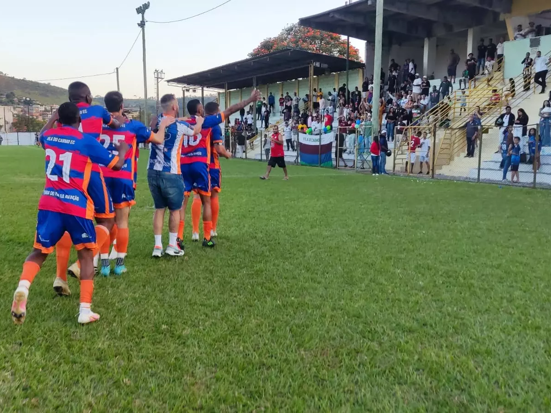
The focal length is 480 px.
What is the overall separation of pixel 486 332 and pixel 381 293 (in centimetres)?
101

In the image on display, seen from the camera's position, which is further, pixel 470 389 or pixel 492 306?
pixel 492 306

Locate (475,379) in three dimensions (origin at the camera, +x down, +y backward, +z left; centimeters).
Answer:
(101, -284, -117)

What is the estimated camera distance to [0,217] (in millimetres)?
7898

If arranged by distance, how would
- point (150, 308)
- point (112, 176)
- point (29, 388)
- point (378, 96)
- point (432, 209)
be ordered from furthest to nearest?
point (378, 96), point (432, 209), point (112, 176), point (150, 308), point (29, 388)

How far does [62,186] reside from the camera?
3.57 metres

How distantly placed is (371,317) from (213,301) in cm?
133

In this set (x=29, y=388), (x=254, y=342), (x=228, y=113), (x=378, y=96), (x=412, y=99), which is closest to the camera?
(x=29, y=388)

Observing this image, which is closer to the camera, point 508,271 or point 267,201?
point 508,271

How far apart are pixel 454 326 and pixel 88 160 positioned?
3065mm

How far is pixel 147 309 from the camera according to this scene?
394 centimetres

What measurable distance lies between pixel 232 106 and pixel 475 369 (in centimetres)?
428

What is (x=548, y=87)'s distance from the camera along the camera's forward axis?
19.7 meters

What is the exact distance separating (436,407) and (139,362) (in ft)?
5.81

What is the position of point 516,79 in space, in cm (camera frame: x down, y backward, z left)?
(-551, -2105, -1040)

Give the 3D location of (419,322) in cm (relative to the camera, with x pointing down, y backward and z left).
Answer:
(89, -369, -110)

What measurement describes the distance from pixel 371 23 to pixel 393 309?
25810mm

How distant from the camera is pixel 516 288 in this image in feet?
14.9

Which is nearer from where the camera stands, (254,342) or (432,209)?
(254,342)

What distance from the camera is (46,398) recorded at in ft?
8.43

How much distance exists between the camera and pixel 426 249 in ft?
19.9

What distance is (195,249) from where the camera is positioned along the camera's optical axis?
6085 millimetres

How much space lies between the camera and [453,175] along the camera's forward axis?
17786mm
